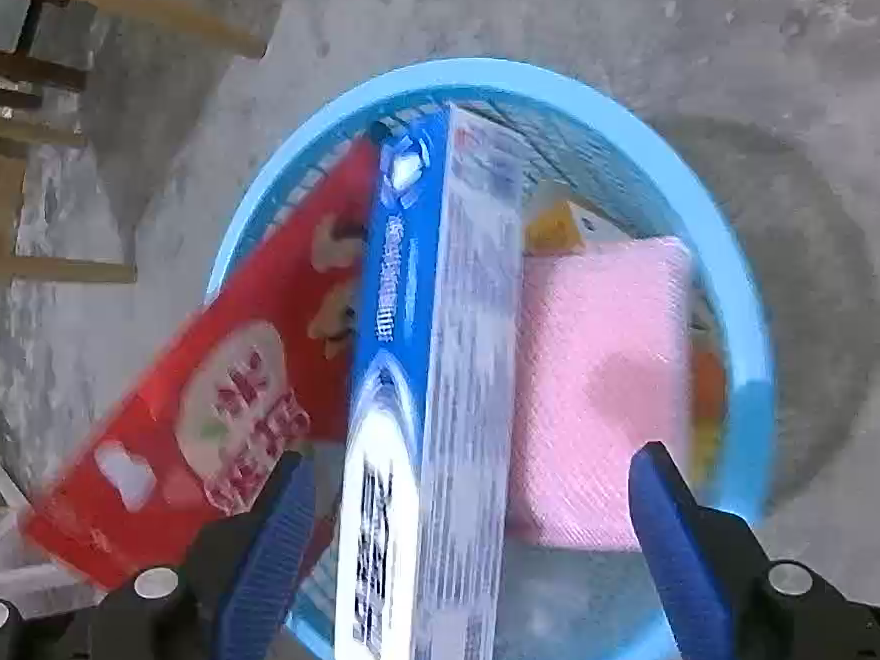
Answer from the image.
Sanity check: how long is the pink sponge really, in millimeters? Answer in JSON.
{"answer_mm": 105}
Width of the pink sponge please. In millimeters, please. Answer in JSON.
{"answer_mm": 58}
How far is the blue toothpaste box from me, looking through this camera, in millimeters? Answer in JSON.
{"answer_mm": 186}
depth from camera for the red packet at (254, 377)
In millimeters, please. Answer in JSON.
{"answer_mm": 201}
